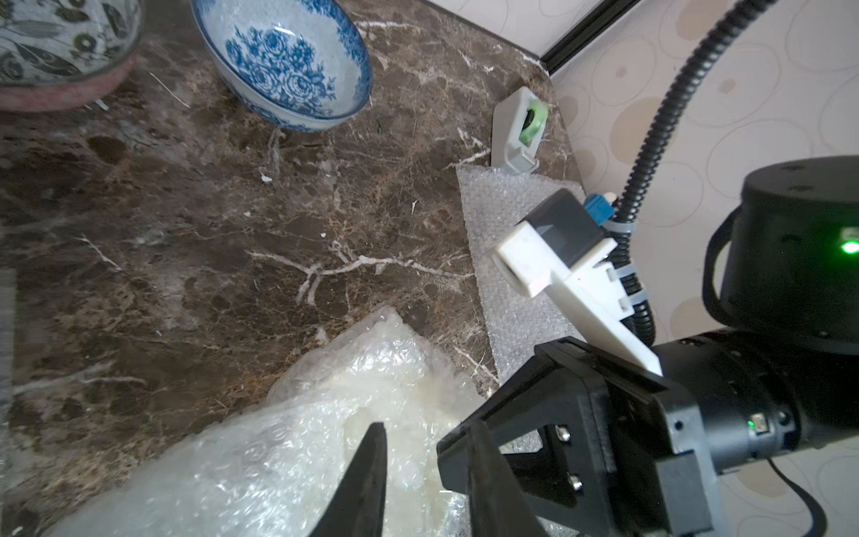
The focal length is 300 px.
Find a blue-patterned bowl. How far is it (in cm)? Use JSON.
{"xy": [287, 47], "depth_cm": 24.8}
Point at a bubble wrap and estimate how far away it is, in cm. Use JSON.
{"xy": [246, 479], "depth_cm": 11.8}
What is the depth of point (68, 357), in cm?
15.4
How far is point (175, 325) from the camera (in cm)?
18.1
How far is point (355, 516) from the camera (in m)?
0.062
